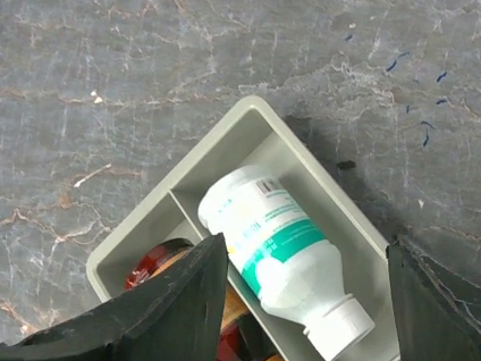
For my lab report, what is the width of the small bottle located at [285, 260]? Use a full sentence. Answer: The small bottle located at [285, 260] is approximately 4.2 cm in width.
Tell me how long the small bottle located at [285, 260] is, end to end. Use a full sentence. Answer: End to end, the small bottle located at [285, 260] spans about 9.8 cm.
